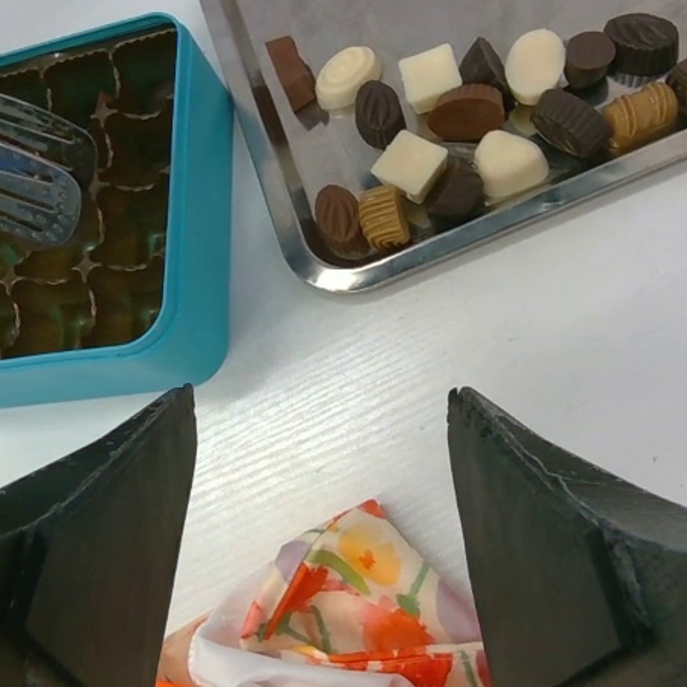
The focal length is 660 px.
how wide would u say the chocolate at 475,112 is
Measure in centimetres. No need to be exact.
It's about 4 cm across.
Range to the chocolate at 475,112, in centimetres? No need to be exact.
31 cm.
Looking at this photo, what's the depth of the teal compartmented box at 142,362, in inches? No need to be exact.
About 11 in from the camera.
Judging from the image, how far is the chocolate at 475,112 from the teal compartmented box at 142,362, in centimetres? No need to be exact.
approx 19 cm
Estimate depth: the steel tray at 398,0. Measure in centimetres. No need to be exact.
That's 36 cm.
